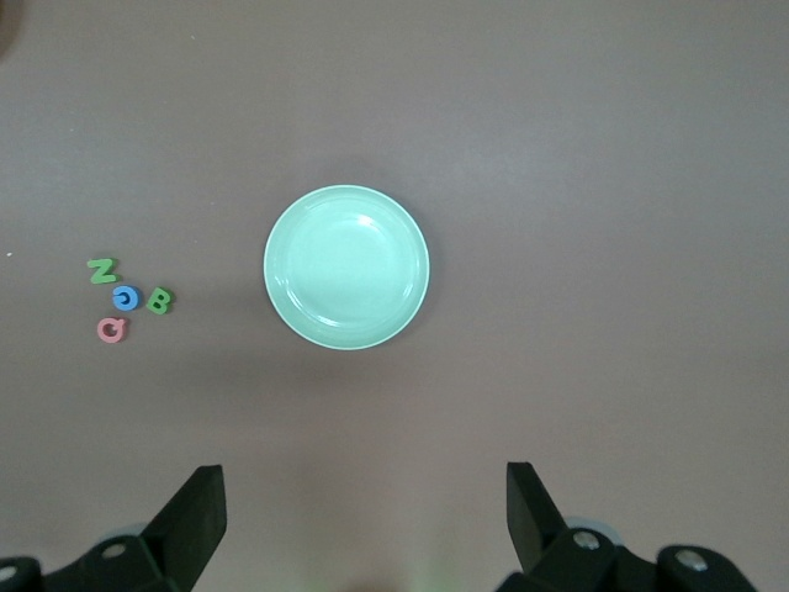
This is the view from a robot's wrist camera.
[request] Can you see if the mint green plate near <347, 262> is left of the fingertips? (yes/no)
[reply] Yes
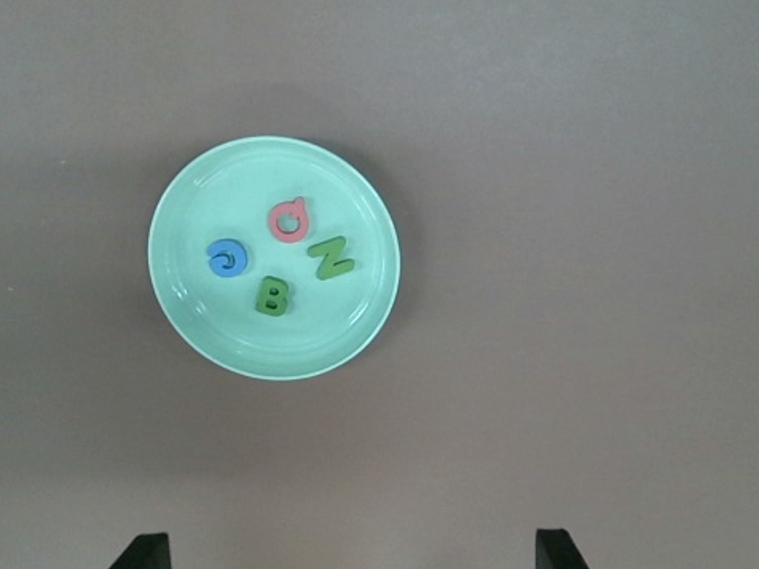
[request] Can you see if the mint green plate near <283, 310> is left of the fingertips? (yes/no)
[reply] Yes
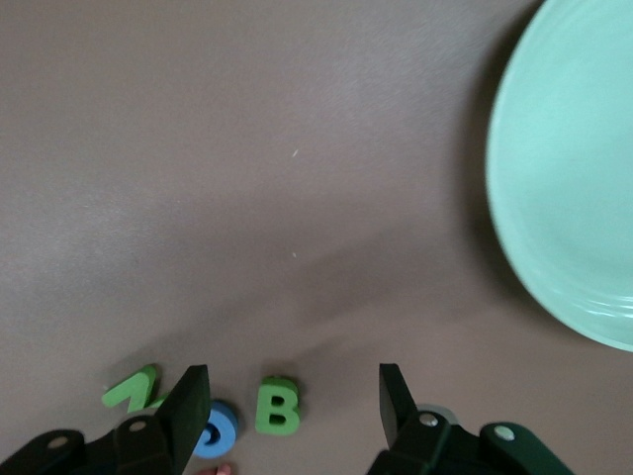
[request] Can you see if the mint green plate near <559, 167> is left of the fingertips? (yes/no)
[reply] No
